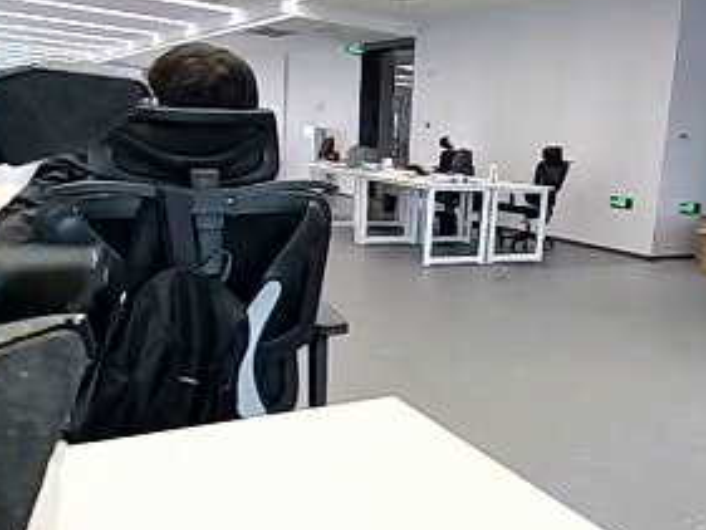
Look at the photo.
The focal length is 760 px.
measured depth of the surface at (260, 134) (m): 1.39
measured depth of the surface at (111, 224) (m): 1.29
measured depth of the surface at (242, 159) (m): 1.37
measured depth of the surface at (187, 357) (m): 1.30
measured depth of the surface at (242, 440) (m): 0.86
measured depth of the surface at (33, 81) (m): 0.25
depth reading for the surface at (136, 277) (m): 1.29
